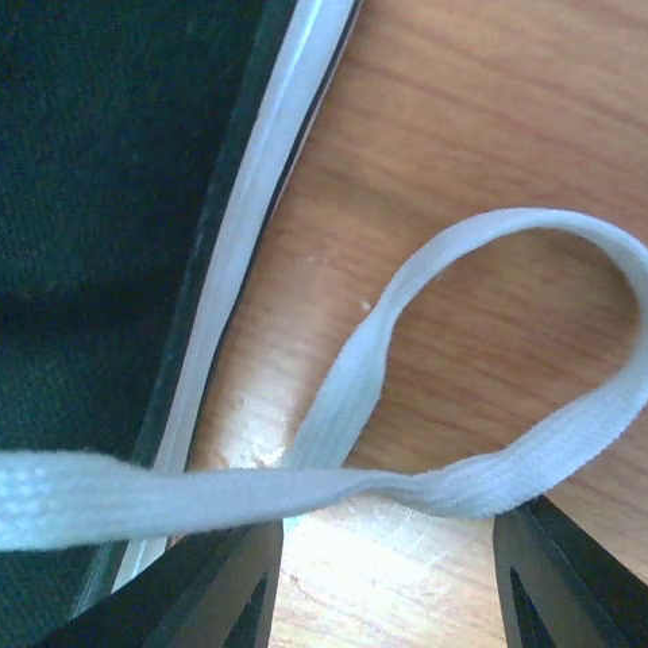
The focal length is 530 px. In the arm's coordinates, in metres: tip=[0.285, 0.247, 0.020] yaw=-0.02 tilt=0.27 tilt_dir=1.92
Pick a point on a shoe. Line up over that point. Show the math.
Shoe: at (127, 243)
Spot straight below the gripper: (390, 495)
Error right in the image ~ -0.042 m
Error up in the image ~ 0.048 m
Image right, in the arm's axes = (cos(yaw), sin(yaw)) = (cos(-0.02), sin(-0.02)) = (1.000, -0.020)
Image up, in the arm's axes = (-sin(yaw), cos(yaw)) = (0.020, 1.000)
Move = error right * image right + error up * image up = -0.042 * (1.000, -0.020) + 0.048 * (0.020, 1.000) = (-0.041, 0.049) m
Goal = tip + move = (0.285, 0.247) + (-0.041, 0.049) = (0.244, 0.296) m
Distance to move = sqrt((-0.041)**2 + 0.049**2) = 0.064 m
Lined up already (within 0.02 m)? 0.064 >= 0.02, so no
